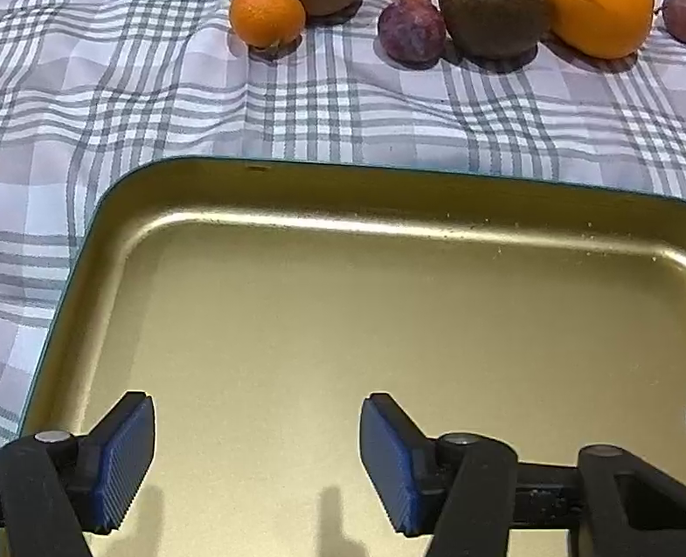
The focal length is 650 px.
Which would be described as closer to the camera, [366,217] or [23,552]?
[23,552]

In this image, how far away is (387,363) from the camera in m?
0.264

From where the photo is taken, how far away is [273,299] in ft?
0.901

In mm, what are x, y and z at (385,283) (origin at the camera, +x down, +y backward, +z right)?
(2, -285, 19)

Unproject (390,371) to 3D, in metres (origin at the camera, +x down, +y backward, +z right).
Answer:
(0.037, -0.262, 0.019)

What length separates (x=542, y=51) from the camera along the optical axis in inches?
14.19

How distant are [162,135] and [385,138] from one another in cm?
10.9

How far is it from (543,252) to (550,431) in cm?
9.0

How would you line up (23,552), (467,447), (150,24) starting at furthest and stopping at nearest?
(150,24) > (467,447) > (23,552)

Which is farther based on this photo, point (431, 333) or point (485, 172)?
point (485, 172)

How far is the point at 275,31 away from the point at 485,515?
0.309 meters

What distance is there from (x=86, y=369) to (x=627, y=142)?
0.946ft

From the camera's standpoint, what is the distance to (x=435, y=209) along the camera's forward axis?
0.992 feet

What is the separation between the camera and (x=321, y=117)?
31.7 centimetres

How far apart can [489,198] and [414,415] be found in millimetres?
109

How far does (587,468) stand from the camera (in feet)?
0.304

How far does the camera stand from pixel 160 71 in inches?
13.39

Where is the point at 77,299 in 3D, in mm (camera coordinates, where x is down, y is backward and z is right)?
(9, -237, -102)

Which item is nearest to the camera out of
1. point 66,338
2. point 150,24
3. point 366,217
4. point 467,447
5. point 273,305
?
point 467,447

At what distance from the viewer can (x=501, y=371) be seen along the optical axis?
265 millimetres

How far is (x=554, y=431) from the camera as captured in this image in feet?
0.823

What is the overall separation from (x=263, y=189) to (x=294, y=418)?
107 mm

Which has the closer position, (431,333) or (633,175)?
(431,333)
